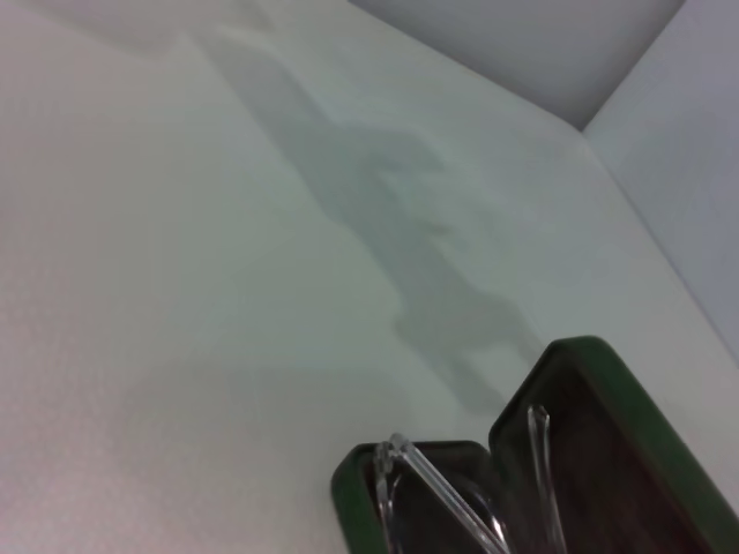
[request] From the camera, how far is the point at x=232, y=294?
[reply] 9.2in
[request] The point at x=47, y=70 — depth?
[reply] 10.5in
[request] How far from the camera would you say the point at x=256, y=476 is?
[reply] 7.4in
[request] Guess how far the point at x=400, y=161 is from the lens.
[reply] 14.6in
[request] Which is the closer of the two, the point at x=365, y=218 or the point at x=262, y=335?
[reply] The point at x=262, y=335
